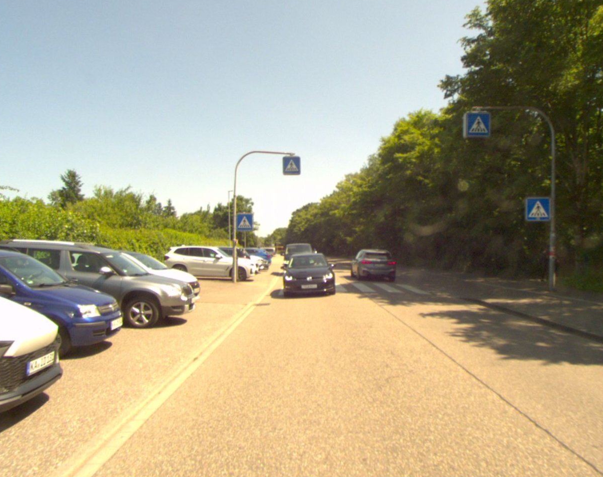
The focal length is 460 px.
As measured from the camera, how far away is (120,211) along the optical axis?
101 ft

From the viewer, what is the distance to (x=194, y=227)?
40882 millimetres

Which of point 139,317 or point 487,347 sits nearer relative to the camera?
point 487,347

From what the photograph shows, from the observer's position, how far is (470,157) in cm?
2259

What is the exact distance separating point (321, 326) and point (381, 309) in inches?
117

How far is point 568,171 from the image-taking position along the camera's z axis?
18637 millimetres

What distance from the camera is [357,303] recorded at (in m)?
14.0

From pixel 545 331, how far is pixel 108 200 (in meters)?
27.0

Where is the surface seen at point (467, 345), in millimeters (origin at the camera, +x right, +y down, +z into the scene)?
(2917, 1876, 7880)

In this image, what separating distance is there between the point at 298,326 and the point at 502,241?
690 inches

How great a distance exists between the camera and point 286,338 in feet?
28.7

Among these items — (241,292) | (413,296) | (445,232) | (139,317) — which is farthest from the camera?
(445,232)

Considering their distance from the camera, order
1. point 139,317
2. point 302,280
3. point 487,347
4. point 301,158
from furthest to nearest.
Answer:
point 301,158 → point 302,280 → point 139,317 → point 487,347

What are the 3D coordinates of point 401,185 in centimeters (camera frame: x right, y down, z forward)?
(812, -423, 3676)

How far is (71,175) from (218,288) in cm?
6672

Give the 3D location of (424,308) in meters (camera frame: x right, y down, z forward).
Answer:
(3.66, 2.07, 13.35)

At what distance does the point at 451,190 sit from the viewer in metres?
30.1

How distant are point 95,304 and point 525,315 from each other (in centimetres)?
974

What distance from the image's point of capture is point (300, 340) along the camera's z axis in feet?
28.6

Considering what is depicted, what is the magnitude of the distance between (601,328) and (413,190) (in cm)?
2650

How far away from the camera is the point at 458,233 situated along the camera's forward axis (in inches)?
1134

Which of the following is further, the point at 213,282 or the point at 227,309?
the point at 213,282

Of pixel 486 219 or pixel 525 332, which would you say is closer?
pixel 525 332
